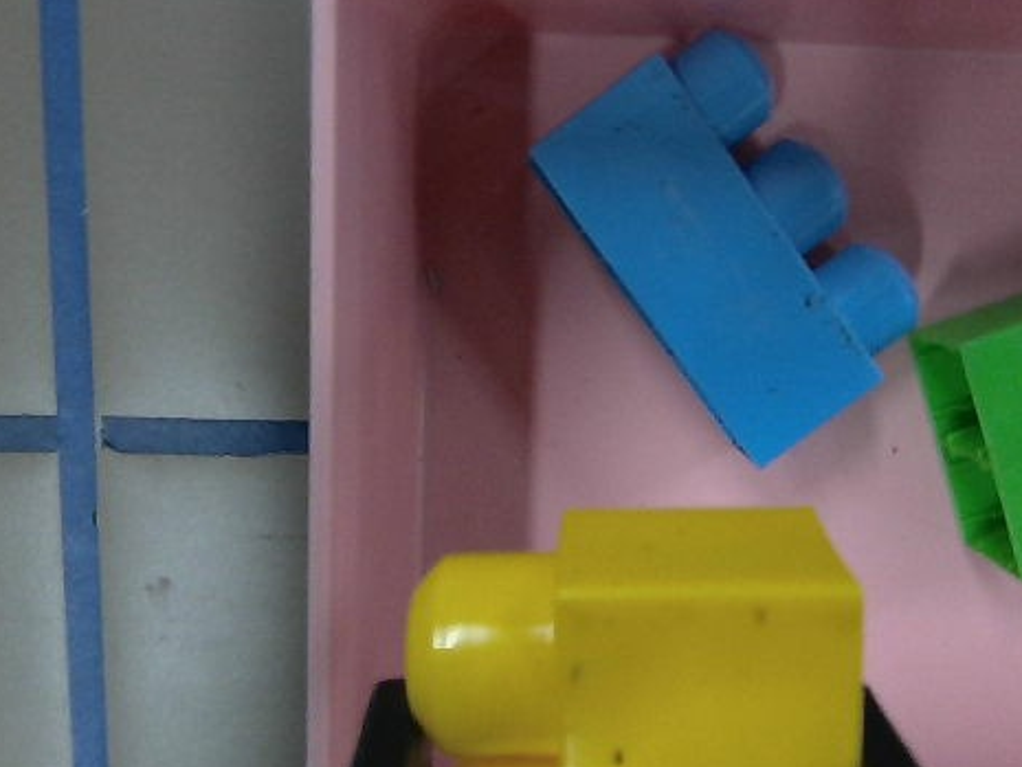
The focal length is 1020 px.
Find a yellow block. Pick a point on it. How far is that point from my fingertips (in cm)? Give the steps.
Where the fingertips would meet: at (634, 725), depth ≈ 16.0 cm
Yellow block: at (693, 686), depth ≈ 12.3 cm
Forward = object depth − fingertip depth = 12.3 − 16.0 = -3.7 cm
Right of the fingertips ≈ 0.4 cm
Down from the fingertips ≈ -1.8 cm
Total distance = √(forward² + right² + down²) = √((-3.7)² + 0.4² + (-1.8)²) = 4.1 cm
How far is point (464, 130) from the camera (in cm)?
27.1
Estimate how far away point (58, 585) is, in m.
0.287
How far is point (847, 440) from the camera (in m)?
0.287
